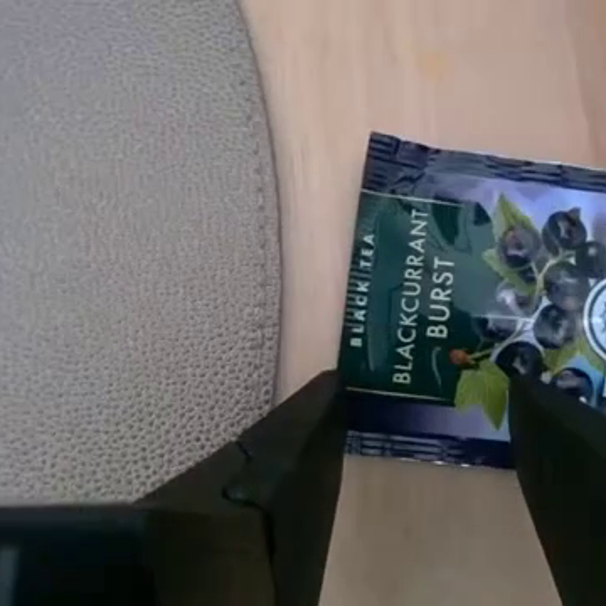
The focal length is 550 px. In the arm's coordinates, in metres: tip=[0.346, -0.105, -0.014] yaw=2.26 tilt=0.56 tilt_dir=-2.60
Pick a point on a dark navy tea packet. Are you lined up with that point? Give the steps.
Dark navy tea packet: pixel (526, 303)
Spot straight below the gripper: (428, 403)
Gap right in the image ≈ 0.017 m
Gap up in the image ≈ 0.019 m
Image right, in the arm's axes = (cos(yaw), sin(yaw)) = (cos(2.26), sin(2.26)) = (-0.636, 0.772)
Image up, in the arm's axes = (-sin(yaw), cos(yaw)) = (-0.772, -0.636)
Move = gap right × image right + gap up × image up = 0.017 × (-0.636, 0.772) + 0.019 × (-0.772, -0.636) = (-0.025, 0.001) m
Goal = tip + move = (0.346, -0.105) + (-0.025, 0.001) = (0.321, -0.104) m
Length of the move = √((-0.025)² + 0.001²) = 0.025 m
Lined up (within 0.02 m)? 0.025 ≥ 0.02, so no
